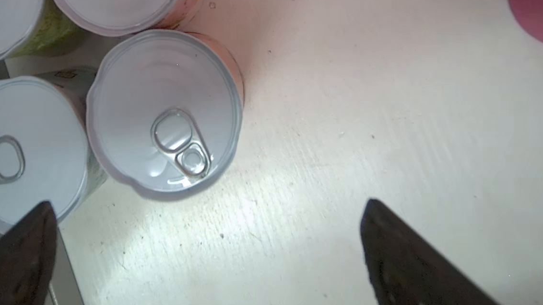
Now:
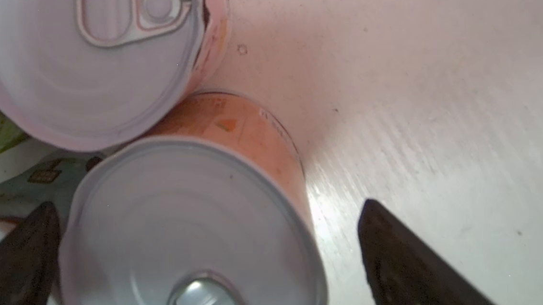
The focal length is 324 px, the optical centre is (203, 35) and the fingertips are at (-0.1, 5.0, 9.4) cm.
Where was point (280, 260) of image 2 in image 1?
[220, 105]
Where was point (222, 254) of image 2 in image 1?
[187, 100]
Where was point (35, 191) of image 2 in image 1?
[62, 77]
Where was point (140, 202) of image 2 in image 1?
[141, 67]
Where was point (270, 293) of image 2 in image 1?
[212, 124]
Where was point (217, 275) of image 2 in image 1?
[182, 111]
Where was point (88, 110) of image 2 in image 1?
[115, 12]
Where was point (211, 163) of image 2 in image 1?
[186, 46]
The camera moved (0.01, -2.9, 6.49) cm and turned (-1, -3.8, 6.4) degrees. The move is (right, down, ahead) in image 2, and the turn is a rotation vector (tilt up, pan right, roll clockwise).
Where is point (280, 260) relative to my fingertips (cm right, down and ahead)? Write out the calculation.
Same point in image 1: (220, 105)
Lens distortion: small
With the camera's turn undone = (220, 105) rotated by (1, 3.8, -6.4) degrees = (249, 96)
Shift in y = 96 - 260 = -164 px
Pixels from centre = 96 - 35 = 61 px
Depth = (focal length · move down - pixels from centre · move ahead) / shift = (324 · (-2.9) - 61 · 6.49) / (-164) = (-939.6 - 395.89) / (-164) = -1335.49 / (-164) = 8.1 cm
Right of the camera ≈ 2.0 cm
Down from the camera ≈ 5.3 cm
From the fingertips = (right, down, depth) - fingertips = (2.0, 5.3, 8.1) - (-0.1, 5.0, 9.4) = (2.1, 0.3, -1.3) cm
Between the fingers? maybe
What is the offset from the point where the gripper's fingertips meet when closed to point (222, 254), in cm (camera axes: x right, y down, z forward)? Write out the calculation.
Same point in image 1: (187, 100)
Lens distortion: small
With the camera's turn undone = (187, 100) rotated by (1, 3.8, -6.4) degrees = (215, 94)
Shift in y = 94 - 254 = -160 px
Pixels from centre = 94 - 35 = 59 px
Depth = (focal length · move down - pixels from centre · move ahead) / shift = (324 · (-2.9) - 59 · 6.49) / (-160) = (-939.6 - 382.91) / (-160) = -1322.51 / (-160) = 8.3 cm
Right of the camera ≈ 0.5 cm
Down from the camera ≈ 5.3 cm
From the fingertips = (right, down, depth) - fingertips = (0.5, 5.3, 8.3) - (-0.1, 5.0, 9.4) = (0.6, 0.3, -1.1) cm
Between the fingers? yes
